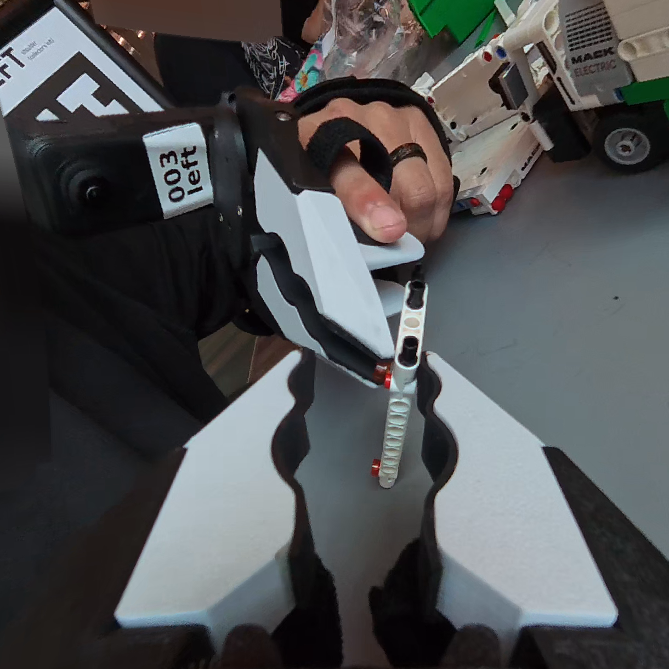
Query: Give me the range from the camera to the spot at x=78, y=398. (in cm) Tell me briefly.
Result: Maybe 32.4 centimetres.
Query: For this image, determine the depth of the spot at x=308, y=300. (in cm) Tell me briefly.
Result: It's 17.9 centimetres away.
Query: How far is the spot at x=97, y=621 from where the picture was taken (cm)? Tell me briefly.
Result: It's 5.9 centimetres away.
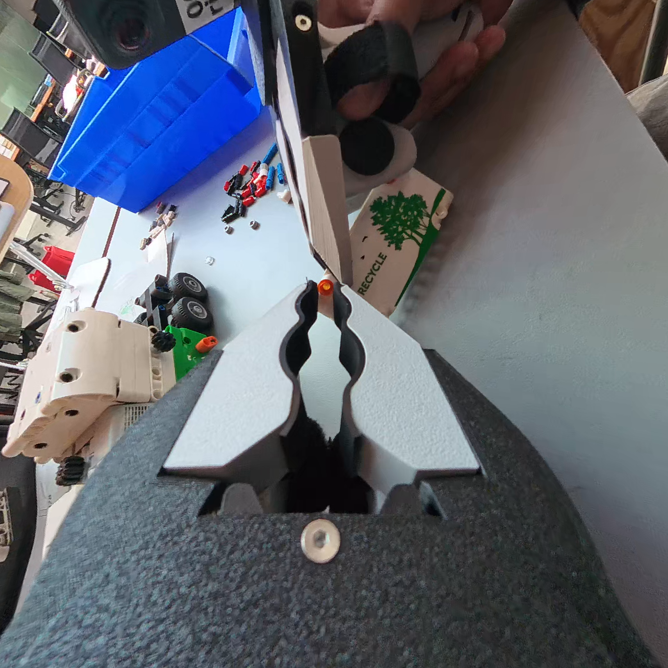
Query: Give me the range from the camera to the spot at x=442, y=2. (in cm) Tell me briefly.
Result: Maybe 14.0 centimetres.
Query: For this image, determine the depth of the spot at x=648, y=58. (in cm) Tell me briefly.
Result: It's 48.6 centimetres away.
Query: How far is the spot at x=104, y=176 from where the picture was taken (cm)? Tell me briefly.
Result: It's 38.7 centimetres away.
